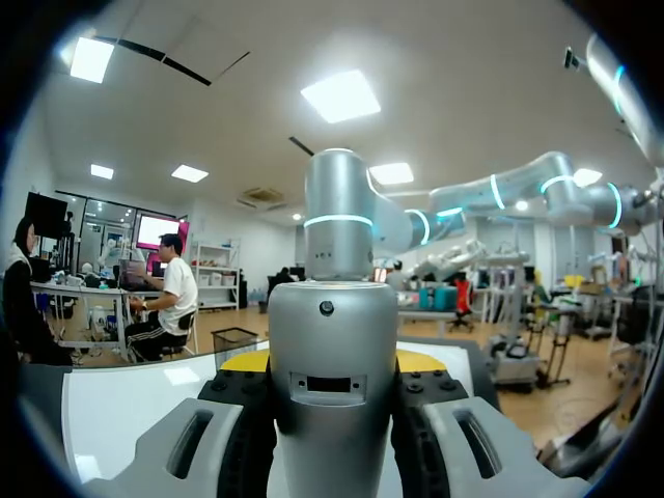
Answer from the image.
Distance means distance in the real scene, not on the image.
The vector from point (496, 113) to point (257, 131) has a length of 2.73 m.
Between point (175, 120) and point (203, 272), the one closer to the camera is point (175, 120).
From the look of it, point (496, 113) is 1.46 m from the camera.
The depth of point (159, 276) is 1.72 m.
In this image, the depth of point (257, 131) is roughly 2.23 m.
